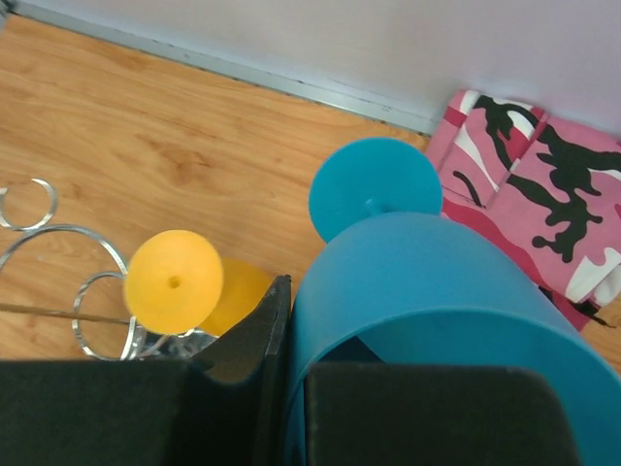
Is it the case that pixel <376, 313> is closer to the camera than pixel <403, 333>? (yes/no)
Yes.
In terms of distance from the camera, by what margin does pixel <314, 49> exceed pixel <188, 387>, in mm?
503
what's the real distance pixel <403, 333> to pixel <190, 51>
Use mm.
645
